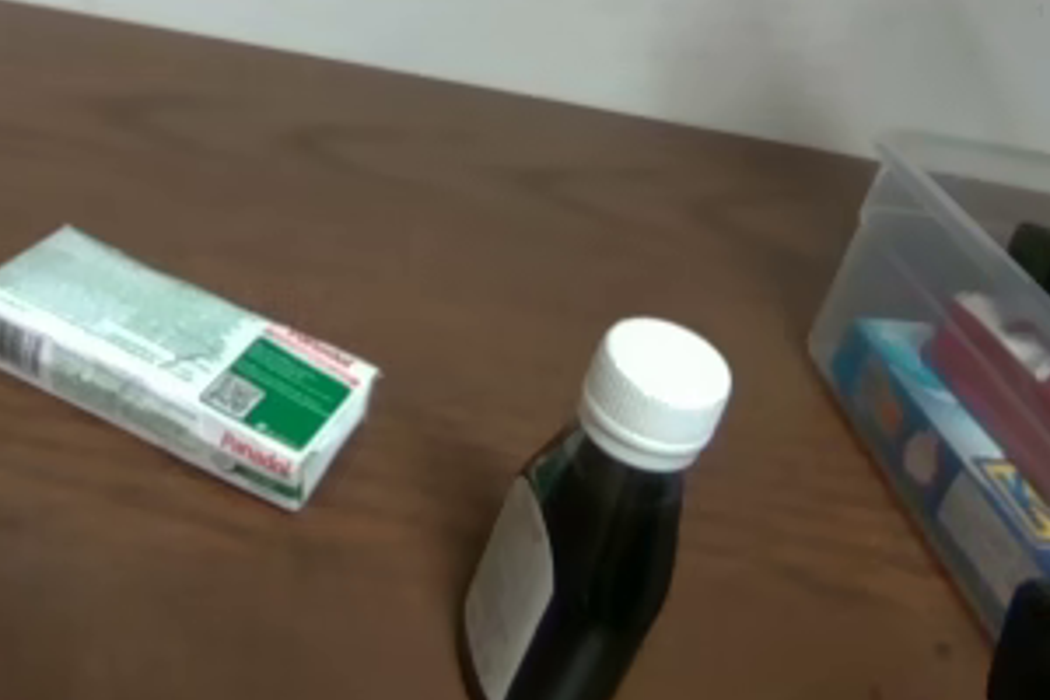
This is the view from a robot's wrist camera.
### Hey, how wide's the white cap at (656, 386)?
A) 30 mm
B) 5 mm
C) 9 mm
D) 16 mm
A

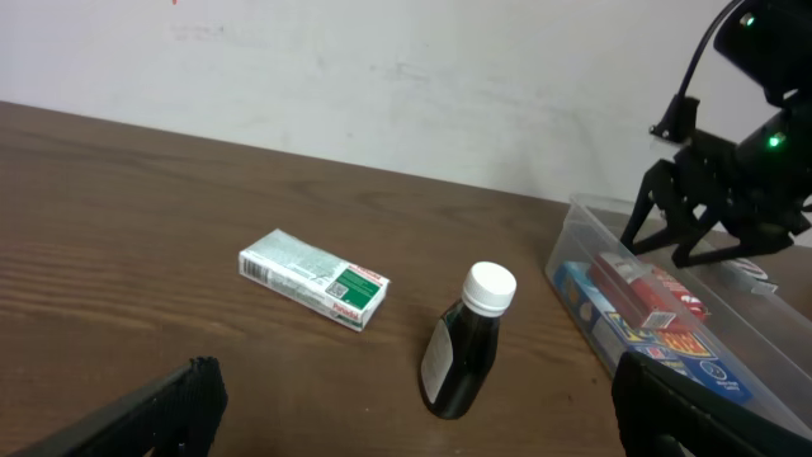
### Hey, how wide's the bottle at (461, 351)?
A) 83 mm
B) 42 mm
B

